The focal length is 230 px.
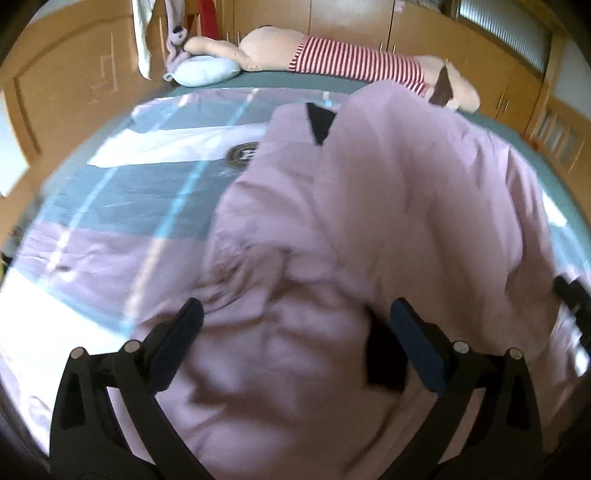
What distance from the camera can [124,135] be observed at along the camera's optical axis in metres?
0.380

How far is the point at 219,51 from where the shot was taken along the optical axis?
0.625 m

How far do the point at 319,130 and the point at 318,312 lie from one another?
176 millimetres

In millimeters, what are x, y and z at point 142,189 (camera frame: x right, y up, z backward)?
(-231, 69, -281)

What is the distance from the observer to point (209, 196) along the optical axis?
272 mm

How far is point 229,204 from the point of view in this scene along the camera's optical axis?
191 millimetres

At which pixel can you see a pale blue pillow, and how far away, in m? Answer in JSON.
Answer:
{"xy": [207, 72], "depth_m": 0.584}

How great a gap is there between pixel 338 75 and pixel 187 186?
2.543 ft

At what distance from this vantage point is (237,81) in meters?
0.647

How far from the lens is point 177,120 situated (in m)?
0.433

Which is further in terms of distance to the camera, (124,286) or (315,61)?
(315,61)

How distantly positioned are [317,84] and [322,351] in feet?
2.542

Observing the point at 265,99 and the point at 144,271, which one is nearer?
the point at 144,271

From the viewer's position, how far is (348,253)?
0.534ft

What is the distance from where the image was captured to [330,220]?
0.165 m

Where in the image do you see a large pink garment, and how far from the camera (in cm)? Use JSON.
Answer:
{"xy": [369, 207], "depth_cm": 15.7}

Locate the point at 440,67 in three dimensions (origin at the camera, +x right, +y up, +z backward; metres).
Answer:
(0.594, 0.693, -0.594)

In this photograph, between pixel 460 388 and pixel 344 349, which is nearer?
pixel 460 388

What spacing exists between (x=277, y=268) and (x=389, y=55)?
1.004 meters
